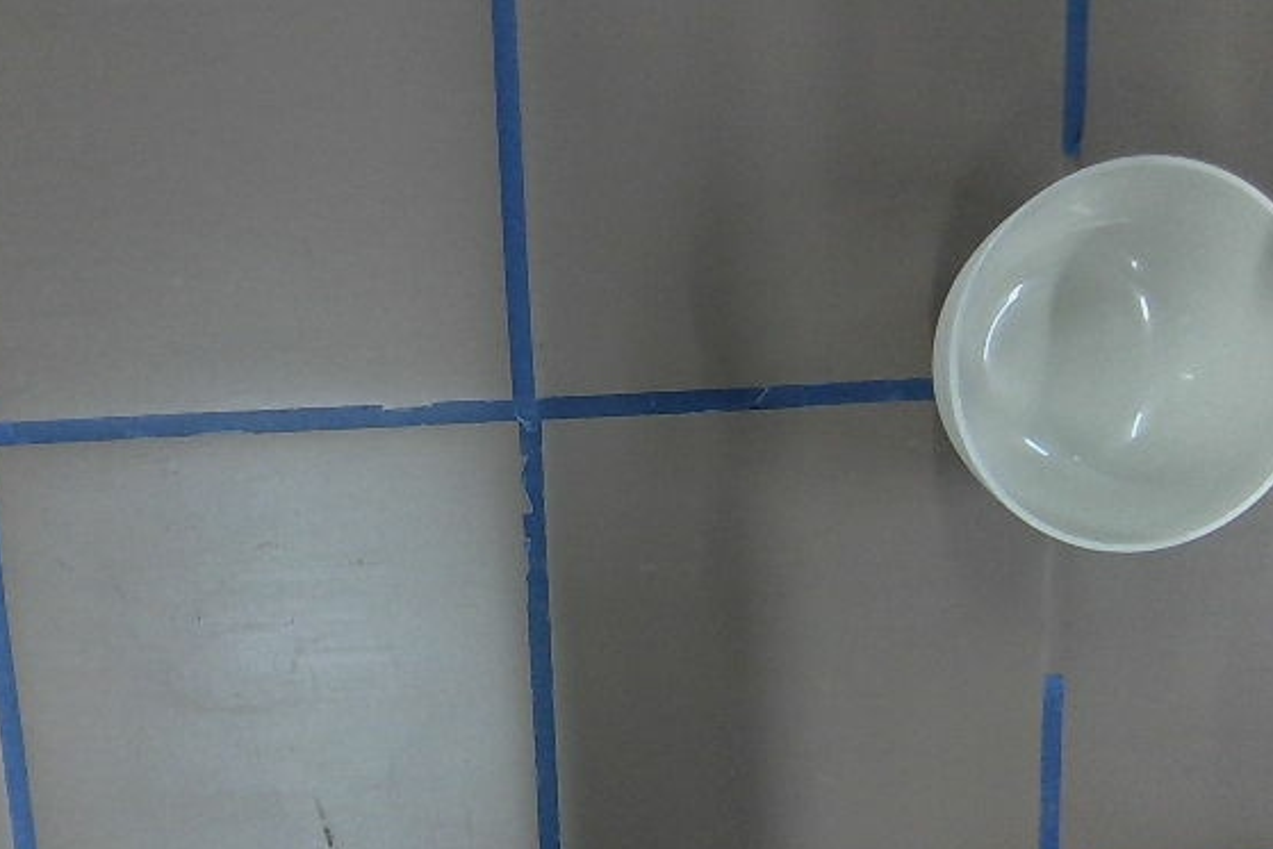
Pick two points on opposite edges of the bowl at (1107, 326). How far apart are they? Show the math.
True size ≈ 14.8 cm
Edges: (1105, 162), (1105, 549)
Apparent size = 549 - 162 = 387 px
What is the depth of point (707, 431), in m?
0.47
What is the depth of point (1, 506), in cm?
46.0
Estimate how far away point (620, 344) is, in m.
0.46
